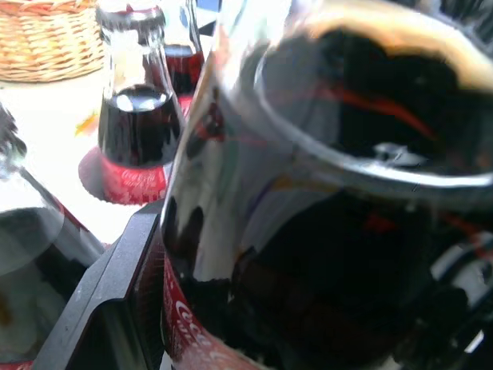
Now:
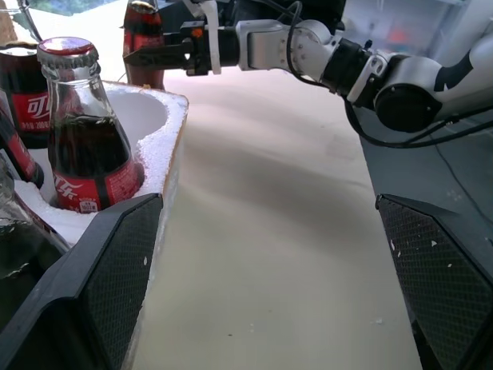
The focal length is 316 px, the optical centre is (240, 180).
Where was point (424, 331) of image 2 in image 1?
on the gripper
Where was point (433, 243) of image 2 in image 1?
on the gripper
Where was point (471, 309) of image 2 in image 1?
on the gripper
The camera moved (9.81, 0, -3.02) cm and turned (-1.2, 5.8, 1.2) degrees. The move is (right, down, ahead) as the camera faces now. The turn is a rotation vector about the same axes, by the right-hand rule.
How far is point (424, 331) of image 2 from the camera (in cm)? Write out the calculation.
Match in image 1: it moves with the camera, so can't triangulate
Estimated depth ~ 7.4 cm
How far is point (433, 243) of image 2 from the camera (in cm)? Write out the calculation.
Match in image 1: it moves with the camera, so can't triangulate
Estimated depth ~ 7.3 cm
